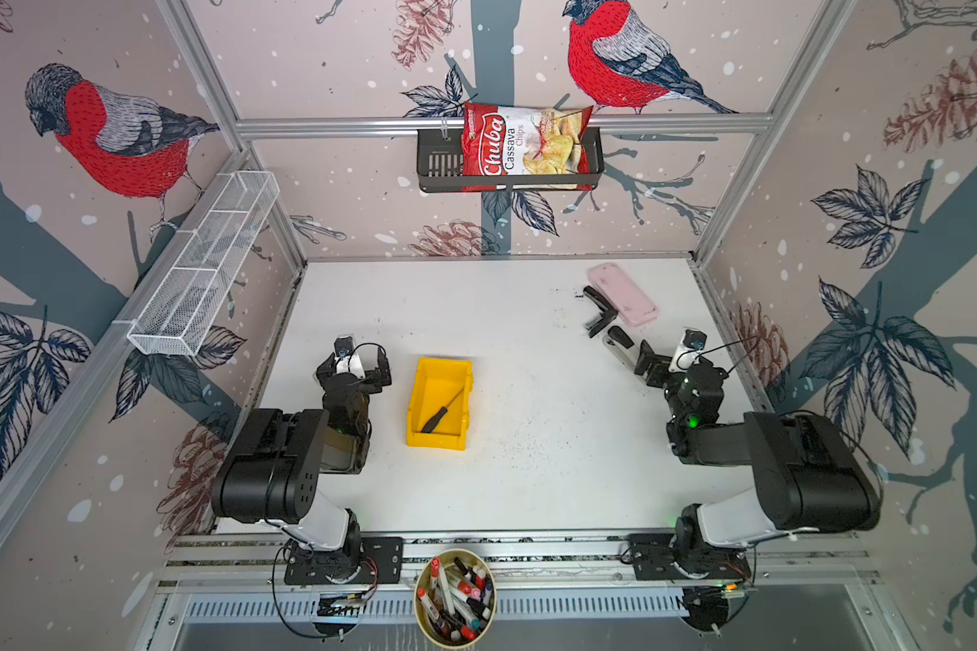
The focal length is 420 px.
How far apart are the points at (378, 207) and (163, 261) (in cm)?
52.8
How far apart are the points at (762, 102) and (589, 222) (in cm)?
46.4
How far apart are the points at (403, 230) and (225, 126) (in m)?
0.482
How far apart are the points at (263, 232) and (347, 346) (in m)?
0.528
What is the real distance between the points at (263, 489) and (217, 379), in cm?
55.7
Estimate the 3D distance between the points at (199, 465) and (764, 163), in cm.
140.8
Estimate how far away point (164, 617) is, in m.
0.700
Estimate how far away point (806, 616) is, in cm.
70.1
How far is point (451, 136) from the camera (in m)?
0.925
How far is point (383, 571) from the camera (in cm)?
73.3
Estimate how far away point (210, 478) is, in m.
0.871
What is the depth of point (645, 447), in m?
0.880
